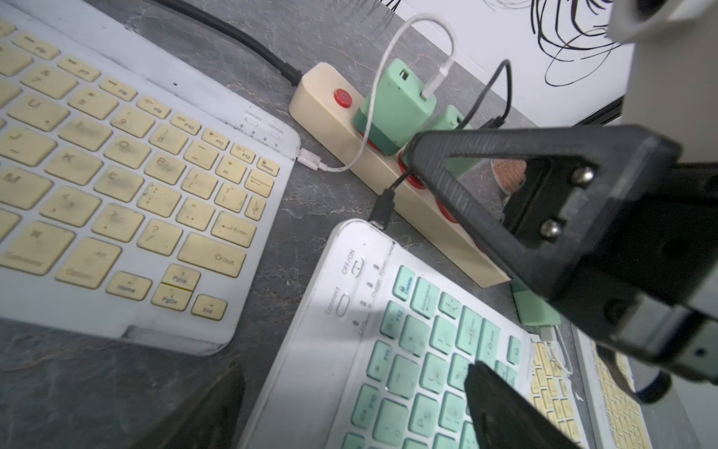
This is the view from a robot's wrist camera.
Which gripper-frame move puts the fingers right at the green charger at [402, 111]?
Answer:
1.2 inches to the right, 3.0 inches up, 4.7 inches forward
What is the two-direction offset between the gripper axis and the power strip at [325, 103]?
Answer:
0.9 inches to the left, 3.2 inches up
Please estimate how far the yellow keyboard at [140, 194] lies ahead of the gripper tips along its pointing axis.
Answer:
about 2.2 inches
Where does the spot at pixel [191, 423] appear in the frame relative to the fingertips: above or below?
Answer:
below
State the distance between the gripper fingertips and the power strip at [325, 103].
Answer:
about 6.5 inches
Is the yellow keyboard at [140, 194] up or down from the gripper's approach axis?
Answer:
up
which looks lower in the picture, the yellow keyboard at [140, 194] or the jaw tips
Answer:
the jaw tips
